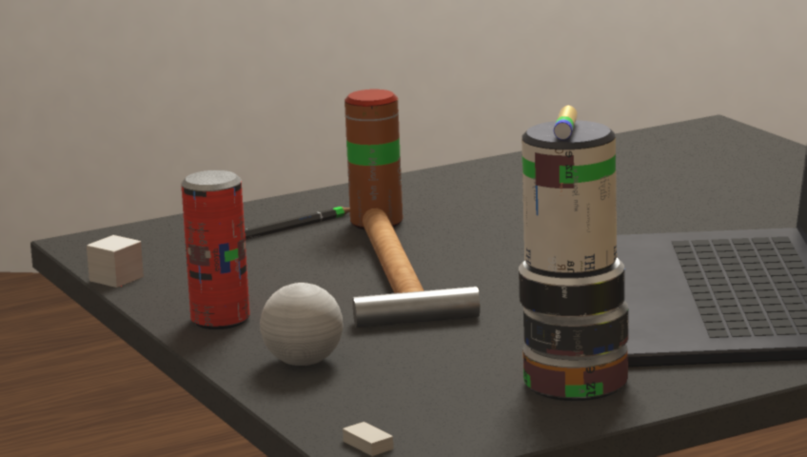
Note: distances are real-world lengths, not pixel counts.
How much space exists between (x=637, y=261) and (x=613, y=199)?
331 millimetres

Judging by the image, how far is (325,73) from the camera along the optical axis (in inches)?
191.92

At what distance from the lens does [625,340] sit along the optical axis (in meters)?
1.867

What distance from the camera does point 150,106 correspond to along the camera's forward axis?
4.967 metres

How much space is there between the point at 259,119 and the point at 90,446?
1.015m

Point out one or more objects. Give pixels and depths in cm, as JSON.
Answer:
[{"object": "pencil", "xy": [295, 222], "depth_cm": 232.5}, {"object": "block", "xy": [367, 439], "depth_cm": 177.3}]

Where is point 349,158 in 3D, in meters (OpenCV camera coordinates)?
(-0.053, -0.069, 2.300)

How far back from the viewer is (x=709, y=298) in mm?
2042

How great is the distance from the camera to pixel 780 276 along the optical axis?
2.091 meters

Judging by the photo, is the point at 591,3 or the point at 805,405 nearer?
the point at 805,405

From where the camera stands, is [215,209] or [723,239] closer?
[215,209]

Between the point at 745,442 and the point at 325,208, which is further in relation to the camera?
the point at 745,442

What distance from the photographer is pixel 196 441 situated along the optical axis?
4177mm

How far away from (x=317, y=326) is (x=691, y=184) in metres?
0.636

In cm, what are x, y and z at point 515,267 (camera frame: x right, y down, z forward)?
(10.6, 3.6, 218.6)

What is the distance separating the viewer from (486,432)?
180.5cm

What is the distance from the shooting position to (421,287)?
81.81 inches

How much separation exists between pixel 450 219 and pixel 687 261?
0.293 m
